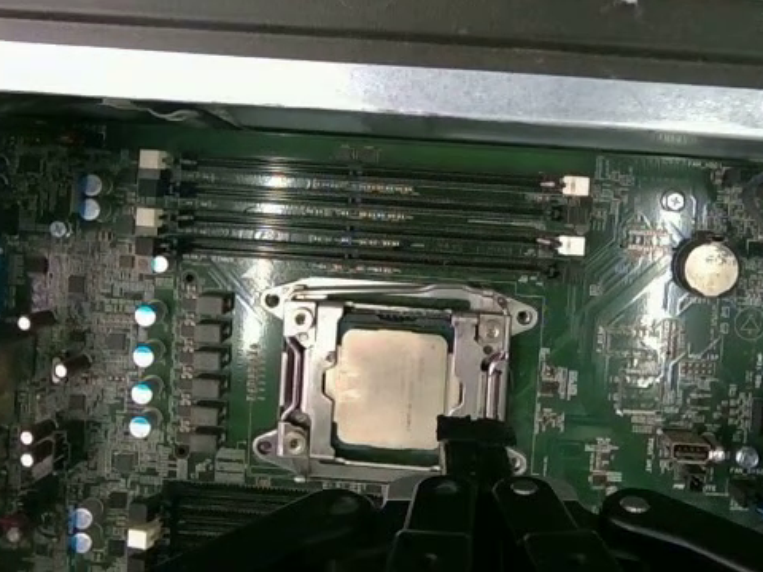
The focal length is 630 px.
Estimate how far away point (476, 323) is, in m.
0.23
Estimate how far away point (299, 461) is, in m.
0.24
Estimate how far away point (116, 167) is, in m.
0.24
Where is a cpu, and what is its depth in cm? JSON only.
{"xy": [387, 391], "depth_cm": 23.2}
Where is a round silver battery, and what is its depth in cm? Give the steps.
Pixel: (709, 266)
Endpoints: (674, 268), (739, 268)
Span in the image = 739 - 674 = 65 px
True span ≈ 2.4 cm
Distance = focal length × true span / span in the image = 630 × 2.4 / 65 = 23.3 cm
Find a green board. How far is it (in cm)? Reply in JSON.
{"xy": [628, 342], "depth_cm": 23.9}
